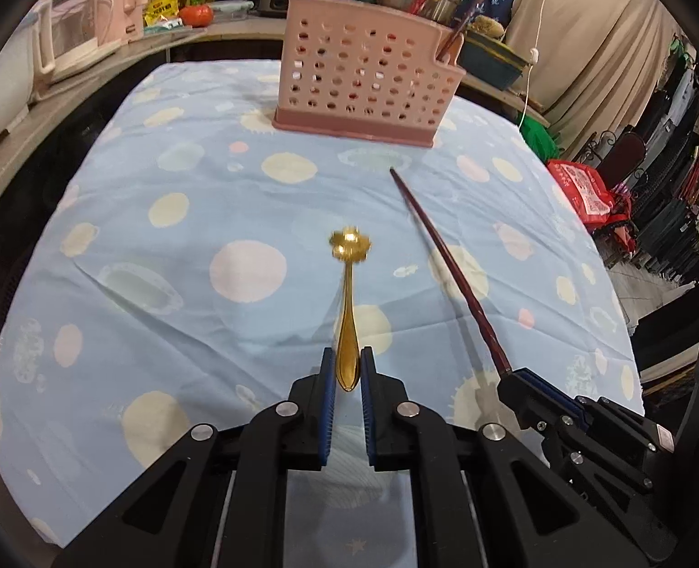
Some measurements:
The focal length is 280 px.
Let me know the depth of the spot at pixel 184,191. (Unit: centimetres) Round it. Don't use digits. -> Nineteen centimetres.
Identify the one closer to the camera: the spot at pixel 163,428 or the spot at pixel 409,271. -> The spot at pixel 163,428.
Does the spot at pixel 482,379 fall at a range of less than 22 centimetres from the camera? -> Yep.
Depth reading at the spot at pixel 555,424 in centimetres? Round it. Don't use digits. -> Ten centimetres.
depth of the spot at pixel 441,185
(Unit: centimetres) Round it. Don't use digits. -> Twenty-six centimetres.
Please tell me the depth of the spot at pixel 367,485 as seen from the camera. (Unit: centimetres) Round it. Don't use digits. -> Twelve centimetres.
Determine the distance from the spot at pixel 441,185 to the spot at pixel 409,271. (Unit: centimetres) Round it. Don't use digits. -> Twelve centimetres.
